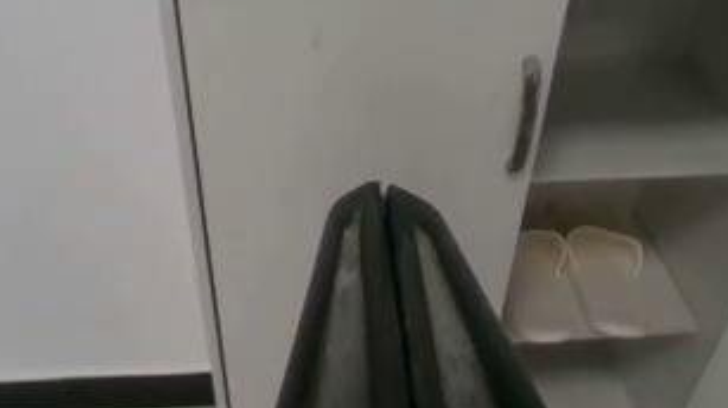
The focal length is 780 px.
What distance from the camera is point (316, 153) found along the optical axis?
1.484ft

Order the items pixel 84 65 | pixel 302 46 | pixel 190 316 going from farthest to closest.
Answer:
1. pixel 190 316
2. pixel 84 65
3. pixel 302 46

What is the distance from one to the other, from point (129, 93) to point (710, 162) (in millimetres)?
477

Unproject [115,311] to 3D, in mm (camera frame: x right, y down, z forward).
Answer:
(-278, 120, 852)

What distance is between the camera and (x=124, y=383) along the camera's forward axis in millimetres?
919

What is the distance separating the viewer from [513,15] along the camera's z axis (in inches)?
16.53

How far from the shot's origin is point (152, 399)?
3.086ft

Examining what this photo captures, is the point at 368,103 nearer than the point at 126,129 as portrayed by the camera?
Yes

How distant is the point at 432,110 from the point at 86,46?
0.35 m

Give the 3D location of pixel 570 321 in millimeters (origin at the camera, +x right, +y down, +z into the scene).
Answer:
(177, 102, 686)

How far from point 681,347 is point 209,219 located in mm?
483

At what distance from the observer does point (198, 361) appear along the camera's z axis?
91.7 centimetres

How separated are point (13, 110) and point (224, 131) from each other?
0.35 m

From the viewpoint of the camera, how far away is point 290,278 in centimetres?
51.2

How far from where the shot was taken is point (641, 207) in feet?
2.69

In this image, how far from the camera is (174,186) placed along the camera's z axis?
2.474 feet

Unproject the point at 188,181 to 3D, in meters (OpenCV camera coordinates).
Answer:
(-0.102, -0.013, 0.447)

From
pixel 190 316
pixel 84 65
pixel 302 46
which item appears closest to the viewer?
pixel 302 46

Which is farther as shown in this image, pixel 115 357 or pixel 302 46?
pixel 115 357

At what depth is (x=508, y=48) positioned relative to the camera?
1.415 feet

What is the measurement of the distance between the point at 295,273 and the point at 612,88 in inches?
13.03

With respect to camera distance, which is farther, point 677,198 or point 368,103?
point 677,198

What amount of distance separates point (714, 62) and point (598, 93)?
3.91 inches
